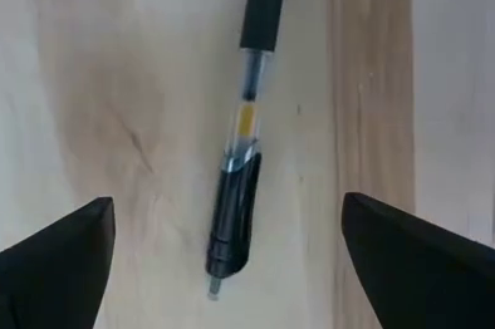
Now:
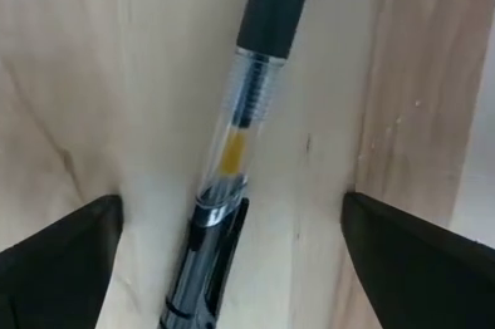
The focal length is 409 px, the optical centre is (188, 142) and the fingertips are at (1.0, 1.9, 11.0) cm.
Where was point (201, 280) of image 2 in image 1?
[234, 214]
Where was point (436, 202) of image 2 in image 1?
[398, 148]
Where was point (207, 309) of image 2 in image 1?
[241, 238]
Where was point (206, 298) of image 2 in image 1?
[239, 229]
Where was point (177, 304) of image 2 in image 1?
[218, 234]
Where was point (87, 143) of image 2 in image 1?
[149, 127]
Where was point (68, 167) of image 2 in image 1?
[136, 145]
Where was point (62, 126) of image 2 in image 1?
[130, 115]
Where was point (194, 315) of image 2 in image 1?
[231, 242]
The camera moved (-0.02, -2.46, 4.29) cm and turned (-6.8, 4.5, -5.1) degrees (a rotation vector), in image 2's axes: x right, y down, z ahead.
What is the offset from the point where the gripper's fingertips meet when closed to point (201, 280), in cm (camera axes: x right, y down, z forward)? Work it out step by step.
Same point in image 1: (234, 214)
Lens distortion: small
With the camera's turn undone = (234, 214) rotated by (6.8, -4.5, 5.1) degrees = (197, 167)
Shift in y = 167 - 280 = -113 px
Pixels from centre = 167 - 142 = 25 px
Depth = (focal length * move down - pixels from centre * move ahead) / shift = (409 * (-2.46) - 25 * 4.29) / (-113) = (-1006.14 - 107.25) / (-113) = -1113.39 / (-113) = 9.9 cm
Right of the camera = (x - centre x) * depth / focal length = (201 - 188) * 9.9 / 409 = 0.3 cm
Down from the camera = (y - centre y) * depth / focal length = (280 - 142) * 9.9 / 409 = 3.3 cm
From the fingertips = (right, down, depth) - fingertips = (0.3, 3.3, 9.9) - (1.0, 1.9, 11.0) = (-0.7, 1.4, -1.1) cm
Between the fingers? maybe
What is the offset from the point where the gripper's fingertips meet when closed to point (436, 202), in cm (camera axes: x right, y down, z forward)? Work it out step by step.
Same point in image 1: (398, 148)
Lens distortion: small
With the camera's turn undone = (398, 148) rotated by (6.8, -4.5, 5.1) degrees = (360, 117)
Shift in y = 117 - 202 = -85 px
Pixels from centre = 117 - 142 = -25 px
Depth = (focal length * move down - pixels from centre * move ahead) / shift = (409 * (-2.46) - (-25) * 4.29) / (-85) = (-1006.14 - (-107.25)) / (-85) = -898.89 / (-85) = 10.6 cm
Right of the camera = (x - centre x) * depth / focal length = (436 - 188) * 10.6 / 409 = 6.4 cm
Down from the camera = (y - centre y) * depth / focal length = (202 - 142) * 10.6 / 409 = 1.6 cm
From the fingertips = (right, down, depth) - fingertips = (6.4, 1.6, 10.6) - (1.0, 1.9, 11.0) = (5.4, -0.3, -0.4) cm
Between the fingers? no
